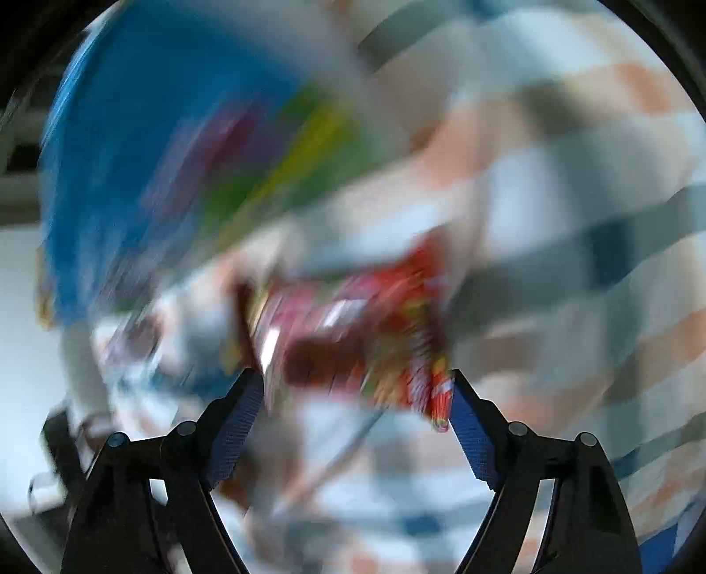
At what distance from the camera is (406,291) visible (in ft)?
0.377

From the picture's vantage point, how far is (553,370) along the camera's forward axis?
10.3 centimetres

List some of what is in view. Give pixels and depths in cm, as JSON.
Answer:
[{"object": "red snack bag", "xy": [353, 345], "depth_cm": 12.7}]

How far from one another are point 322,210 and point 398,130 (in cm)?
5.8

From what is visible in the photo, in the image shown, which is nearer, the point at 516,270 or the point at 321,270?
the point at 516,270

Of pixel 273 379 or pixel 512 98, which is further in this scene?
pixel 273 379

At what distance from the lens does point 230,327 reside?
7.19 inches

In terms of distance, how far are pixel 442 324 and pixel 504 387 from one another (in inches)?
1.82

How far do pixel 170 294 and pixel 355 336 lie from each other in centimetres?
20.3

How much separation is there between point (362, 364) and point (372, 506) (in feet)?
0.421

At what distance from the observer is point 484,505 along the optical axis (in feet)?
0.399

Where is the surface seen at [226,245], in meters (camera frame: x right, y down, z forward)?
(-0.087, -0.037, 0.176)

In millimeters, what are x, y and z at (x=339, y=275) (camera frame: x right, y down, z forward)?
(-5, -12, 140)

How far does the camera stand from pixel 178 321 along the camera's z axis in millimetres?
223

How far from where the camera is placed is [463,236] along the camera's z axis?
11.3 centimetres

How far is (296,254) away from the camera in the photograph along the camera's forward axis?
0.150 meters

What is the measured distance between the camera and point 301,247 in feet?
0.484

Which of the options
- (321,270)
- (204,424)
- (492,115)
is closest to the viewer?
(204,424)
